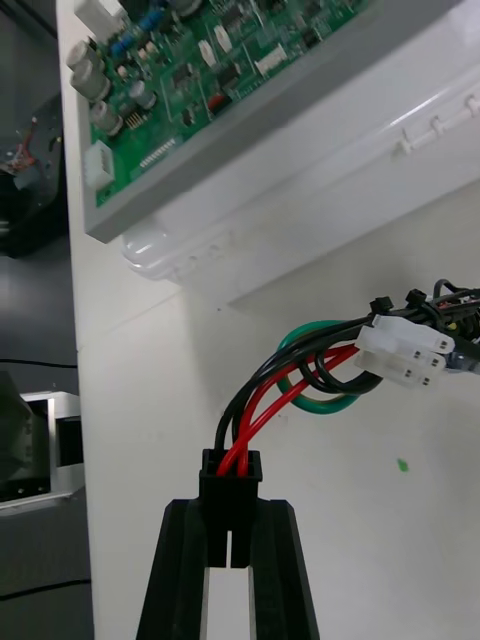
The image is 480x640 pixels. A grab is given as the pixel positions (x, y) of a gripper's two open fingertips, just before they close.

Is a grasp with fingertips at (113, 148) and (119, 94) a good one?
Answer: Yes

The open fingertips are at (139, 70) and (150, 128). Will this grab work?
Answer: Yes

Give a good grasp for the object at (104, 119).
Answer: [[88, 140], [172, 75]]

